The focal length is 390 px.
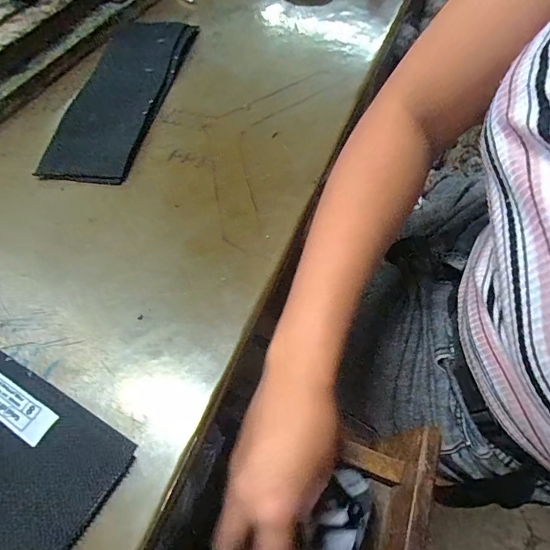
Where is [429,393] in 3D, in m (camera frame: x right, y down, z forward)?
(0.147, 0.113, 0.373)

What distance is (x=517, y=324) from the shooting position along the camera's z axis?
0.188 metres

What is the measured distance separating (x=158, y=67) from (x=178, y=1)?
0.579 feet

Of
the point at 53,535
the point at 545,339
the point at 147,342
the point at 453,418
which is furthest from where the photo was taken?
the point at 453,418

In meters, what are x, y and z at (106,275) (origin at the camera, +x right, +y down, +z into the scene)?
(-0.122, 0.000, 0.284)

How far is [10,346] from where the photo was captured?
0.258m

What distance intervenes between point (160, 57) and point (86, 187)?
195mm

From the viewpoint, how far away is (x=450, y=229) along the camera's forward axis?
1.454 feet

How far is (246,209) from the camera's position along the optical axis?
12.42 inches

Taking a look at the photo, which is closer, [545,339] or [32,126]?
[545,339]

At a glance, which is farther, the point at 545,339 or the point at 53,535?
the point at 53,535

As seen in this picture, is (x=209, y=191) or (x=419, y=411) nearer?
(x=209, y=191)

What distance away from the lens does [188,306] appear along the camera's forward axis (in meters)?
0.270

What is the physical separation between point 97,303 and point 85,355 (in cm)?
3.8

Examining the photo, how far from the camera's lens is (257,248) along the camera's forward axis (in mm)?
295

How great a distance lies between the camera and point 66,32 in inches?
17.65

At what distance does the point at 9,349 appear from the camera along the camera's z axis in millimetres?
257

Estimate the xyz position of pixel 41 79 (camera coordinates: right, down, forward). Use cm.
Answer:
(-25.3, -21.1, 42.4)

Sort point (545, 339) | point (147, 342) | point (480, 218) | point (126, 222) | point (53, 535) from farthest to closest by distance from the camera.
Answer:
point (480, 218), point (126, 222), point (147, 342), point (53, 535), point (545, 339)

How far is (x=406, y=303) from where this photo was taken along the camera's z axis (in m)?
0.411

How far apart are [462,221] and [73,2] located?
20.12 inches

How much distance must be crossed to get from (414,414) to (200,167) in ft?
1.002

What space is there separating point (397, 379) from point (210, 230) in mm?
235
